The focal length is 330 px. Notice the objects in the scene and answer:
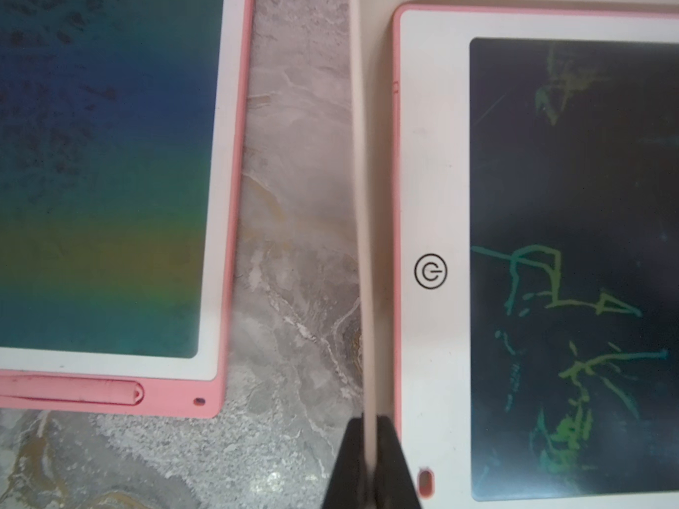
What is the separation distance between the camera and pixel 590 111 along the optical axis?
0.12m

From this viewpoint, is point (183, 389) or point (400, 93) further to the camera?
point (183, 389)

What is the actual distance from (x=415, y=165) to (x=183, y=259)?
0.343ft

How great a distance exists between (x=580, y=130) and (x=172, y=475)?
221 millimetres

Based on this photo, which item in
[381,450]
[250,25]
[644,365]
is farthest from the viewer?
[250,25]

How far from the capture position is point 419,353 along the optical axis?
0.408ft

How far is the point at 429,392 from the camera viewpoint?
0.408 feet

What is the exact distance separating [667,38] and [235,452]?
241mm

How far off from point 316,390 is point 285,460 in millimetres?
33

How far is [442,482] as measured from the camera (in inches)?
4.88

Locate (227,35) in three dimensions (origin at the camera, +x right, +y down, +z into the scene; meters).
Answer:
(-0.048, -0.088, 0.146)

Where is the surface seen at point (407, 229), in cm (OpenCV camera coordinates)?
(2.6, -0.9, 12.5)

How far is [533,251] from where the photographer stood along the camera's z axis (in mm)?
122

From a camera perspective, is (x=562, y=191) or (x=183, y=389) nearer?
(x=562, y=191)

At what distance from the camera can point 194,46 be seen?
147 mm

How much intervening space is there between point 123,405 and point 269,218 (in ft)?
0.32

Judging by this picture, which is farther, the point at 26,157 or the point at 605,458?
the point at 26,157

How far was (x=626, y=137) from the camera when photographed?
0.388 ft

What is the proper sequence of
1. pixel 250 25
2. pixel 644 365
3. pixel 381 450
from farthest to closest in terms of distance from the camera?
pixel 250 25 > pixel 644 365 > pixel 381 450

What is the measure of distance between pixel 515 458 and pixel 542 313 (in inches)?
2.07

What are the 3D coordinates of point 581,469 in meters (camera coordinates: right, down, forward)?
(0.093, 0.077, 0.121)

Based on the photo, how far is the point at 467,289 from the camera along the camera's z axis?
124 mm

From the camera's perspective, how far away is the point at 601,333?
0.12 metres
